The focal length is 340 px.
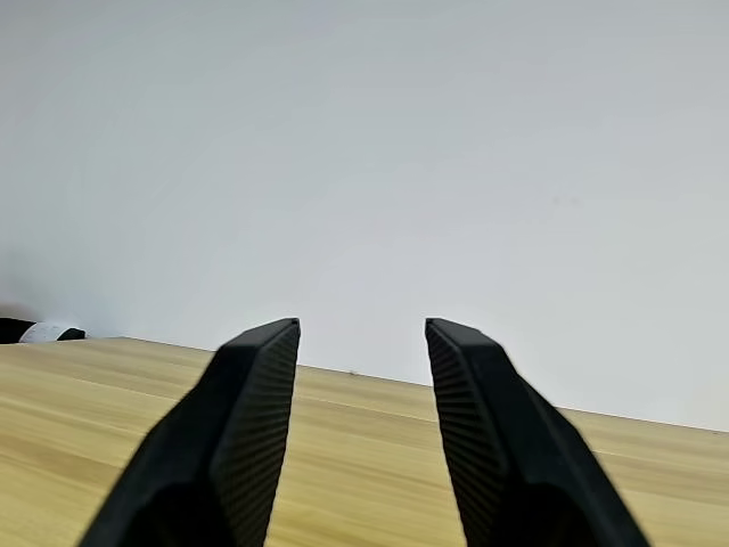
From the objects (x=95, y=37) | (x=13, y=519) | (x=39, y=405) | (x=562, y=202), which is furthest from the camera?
(x=95, y=37)

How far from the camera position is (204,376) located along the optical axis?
0.067 meters

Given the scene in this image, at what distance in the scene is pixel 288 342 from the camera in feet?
0.291

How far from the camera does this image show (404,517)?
28.1 cm

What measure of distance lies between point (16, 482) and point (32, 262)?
91.6 centimetres

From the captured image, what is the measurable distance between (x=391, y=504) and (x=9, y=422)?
41.9cm

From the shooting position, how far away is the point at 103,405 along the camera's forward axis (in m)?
0.447

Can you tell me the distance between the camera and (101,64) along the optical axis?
2.634 ft

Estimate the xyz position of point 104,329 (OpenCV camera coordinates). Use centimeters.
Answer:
(-67.2, 9.0, 89.3)

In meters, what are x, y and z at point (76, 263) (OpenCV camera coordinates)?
(-0.734, -0.079, 0.882)

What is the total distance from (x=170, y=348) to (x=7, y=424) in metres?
0.440

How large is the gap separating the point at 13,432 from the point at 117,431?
97 mm

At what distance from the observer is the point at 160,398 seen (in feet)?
1.620

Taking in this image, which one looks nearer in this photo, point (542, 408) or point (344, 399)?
point (542, 408)

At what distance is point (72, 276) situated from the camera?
0.891 metres

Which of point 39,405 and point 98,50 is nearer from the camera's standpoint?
point 39,405

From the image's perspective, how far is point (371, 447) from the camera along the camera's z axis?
40.0cm

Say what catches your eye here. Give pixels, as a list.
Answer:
- plain pale wall (365,149)
